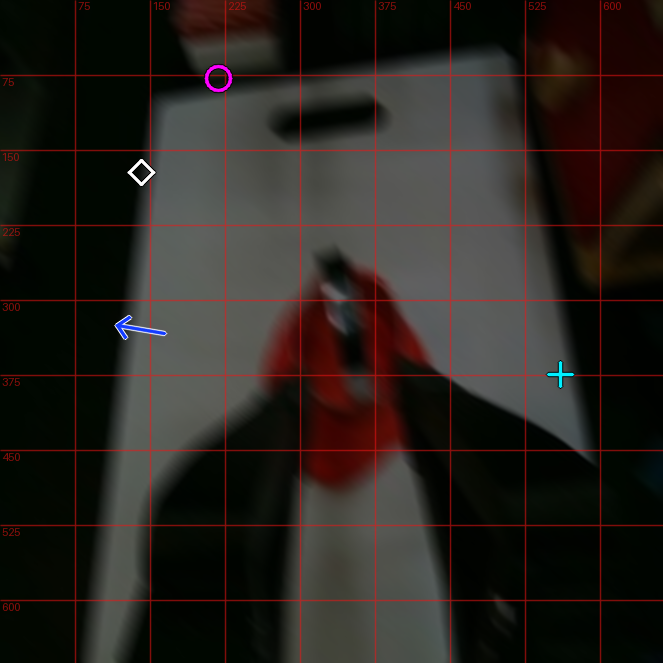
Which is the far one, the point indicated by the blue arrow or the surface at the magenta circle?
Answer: surface at the magenta circle
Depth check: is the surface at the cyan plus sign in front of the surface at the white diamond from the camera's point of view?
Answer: Yes.
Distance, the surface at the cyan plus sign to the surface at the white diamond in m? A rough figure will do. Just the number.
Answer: 0.32
